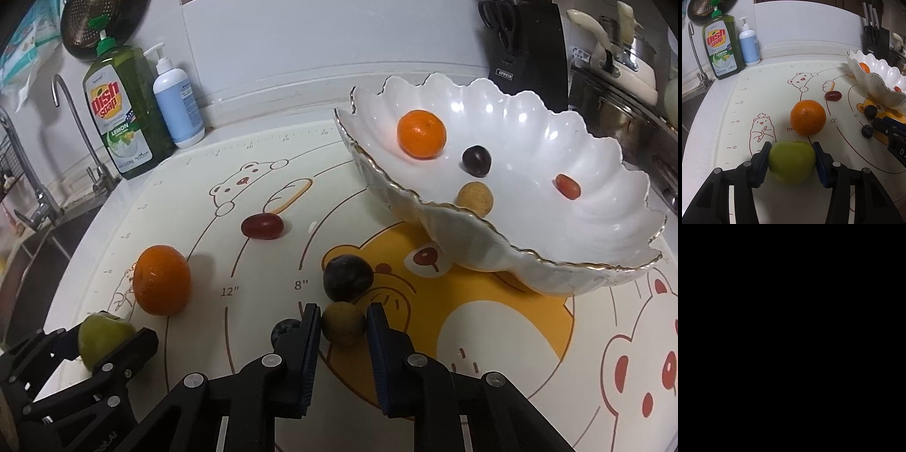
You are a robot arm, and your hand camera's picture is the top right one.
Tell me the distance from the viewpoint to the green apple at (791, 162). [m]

Maybe 0.080 meters.

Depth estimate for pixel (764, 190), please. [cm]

I'd say 9.7 centimeters.

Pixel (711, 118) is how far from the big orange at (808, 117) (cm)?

approx 19.6 centimeters

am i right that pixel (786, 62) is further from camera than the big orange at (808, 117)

Yes.

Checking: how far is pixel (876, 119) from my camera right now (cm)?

Estimated at 13.1 centimeters.

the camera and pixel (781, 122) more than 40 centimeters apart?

No.

